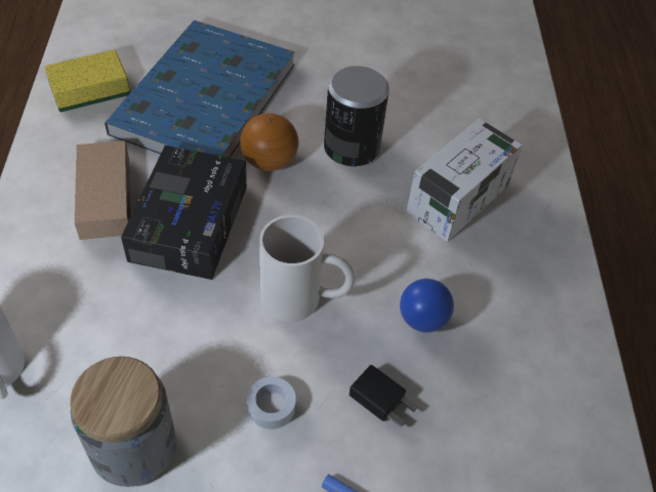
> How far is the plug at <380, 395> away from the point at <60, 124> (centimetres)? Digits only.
56.1
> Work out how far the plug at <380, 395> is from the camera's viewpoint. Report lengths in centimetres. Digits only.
79.3
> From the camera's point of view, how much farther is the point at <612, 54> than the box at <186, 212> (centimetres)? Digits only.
155.5
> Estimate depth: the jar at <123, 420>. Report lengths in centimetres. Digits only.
66.3
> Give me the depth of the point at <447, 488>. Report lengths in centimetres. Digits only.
76.1
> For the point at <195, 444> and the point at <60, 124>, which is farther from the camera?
point at <60, 124>
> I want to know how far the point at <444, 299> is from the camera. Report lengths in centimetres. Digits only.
82.9
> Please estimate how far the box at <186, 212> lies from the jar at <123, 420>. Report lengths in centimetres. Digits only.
29.1
